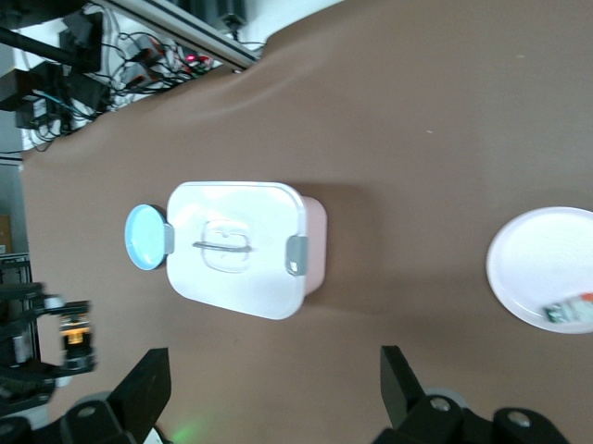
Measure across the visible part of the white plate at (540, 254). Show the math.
Actual span ≈ 17.8 cm
Opposite edges: (539, 209), (539, 326)
Span in the image = 326 - 209 = 117 px
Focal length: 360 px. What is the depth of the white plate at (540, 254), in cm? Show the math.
Depth = focal length * actual span / span in the image = 360 * 17.8 / 117 = 54.8 cm
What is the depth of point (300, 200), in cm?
59.1
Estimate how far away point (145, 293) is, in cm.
104.3
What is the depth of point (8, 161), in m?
1.38
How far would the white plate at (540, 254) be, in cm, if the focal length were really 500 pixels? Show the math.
Depth = focal length * actual span / span in the image = 500 * 17.8 / 117 = 76.1 cm
